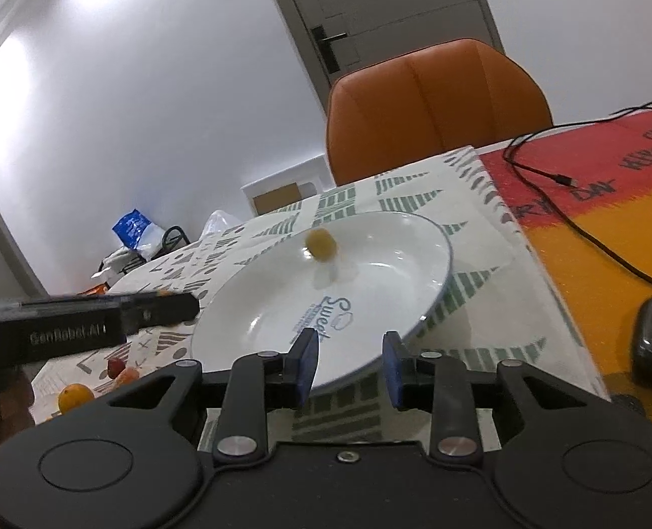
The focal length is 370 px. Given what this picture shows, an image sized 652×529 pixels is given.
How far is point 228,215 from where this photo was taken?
1.85 meters

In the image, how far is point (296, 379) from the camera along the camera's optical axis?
0.10m

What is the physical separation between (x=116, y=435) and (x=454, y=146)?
0.81m

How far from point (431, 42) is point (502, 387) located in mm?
1715

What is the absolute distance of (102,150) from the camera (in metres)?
1.83

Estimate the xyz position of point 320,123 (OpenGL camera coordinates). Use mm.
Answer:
(-28, 653, -1663)

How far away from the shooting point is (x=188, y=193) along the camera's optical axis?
1920mm

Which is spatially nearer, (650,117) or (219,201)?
(650,117)

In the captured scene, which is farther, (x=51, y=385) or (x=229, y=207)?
(x=229, y=207)

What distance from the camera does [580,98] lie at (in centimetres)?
90.4

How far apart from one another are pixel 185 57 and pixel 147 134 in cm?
47.2

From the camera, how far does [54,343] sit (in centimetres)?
12.1

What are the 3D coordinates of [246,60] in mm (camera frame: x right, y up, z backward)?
(-383, 944, -1536)

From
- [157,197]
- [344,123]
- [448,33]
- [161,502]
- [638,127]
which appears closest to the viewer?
[161,502]

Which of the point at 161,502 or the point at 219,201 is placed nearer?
the point at 161,502

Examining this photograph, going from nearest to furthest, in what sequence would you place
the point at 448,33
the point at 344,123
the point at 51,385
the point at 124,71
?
1. the point at 51,385
2. the point at 344,123
3. the point at 448,33
4. the point at 124,71

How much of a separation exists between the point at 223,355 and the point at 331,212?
0.26 metres

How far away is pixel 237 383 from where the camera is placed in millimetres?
82

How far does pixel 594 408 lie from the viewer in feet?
0.19

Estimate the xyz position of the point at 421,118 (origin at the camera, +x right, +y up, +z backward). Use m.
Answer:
(0.200, 0.310, -0.736)

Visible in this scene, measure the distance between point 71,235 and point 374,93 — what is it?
235.5 cm

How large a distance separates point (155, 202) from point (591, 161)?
6.841 ft

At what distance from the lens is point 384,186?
490mm
